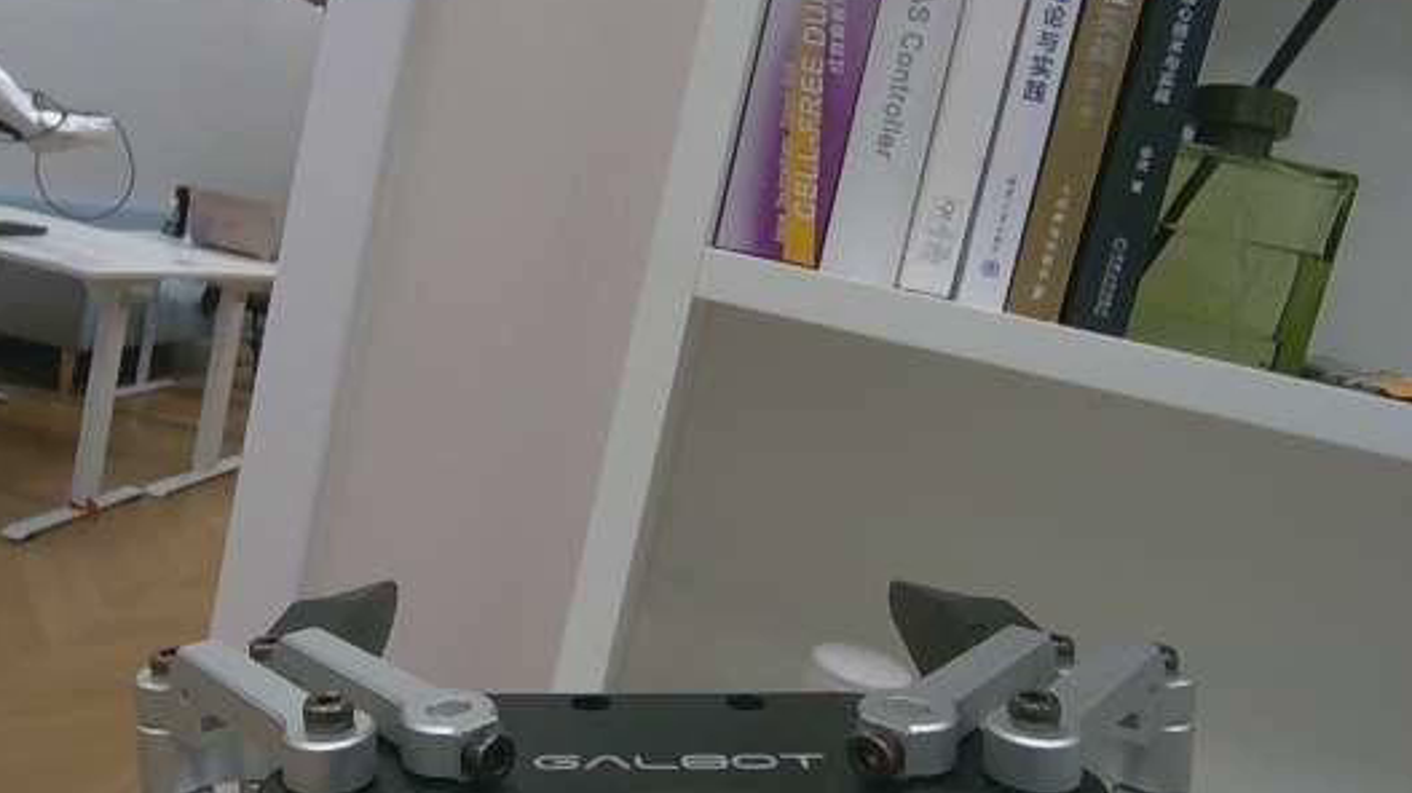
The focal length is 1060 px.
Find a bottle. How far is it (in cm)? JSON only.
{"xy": [1249, 226], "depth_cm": 44.2}
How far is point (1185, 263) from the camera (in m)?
0.451
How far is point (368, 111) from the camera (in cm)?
62.5
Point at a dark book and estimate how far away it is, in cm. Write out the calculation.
Position in the image: (1132, 199)
Edges: (1146, 2), (1211, 21)
Apparent size = sqrt((1211 - 1146)^2 + (21 - 2)^2) = 68 px
Real size: about 2.4 cm
Depth = focal length * real size / apparent size = 1060 * 2.4 / 68 = 37.4 cm
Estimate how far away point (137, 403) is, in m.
4.149
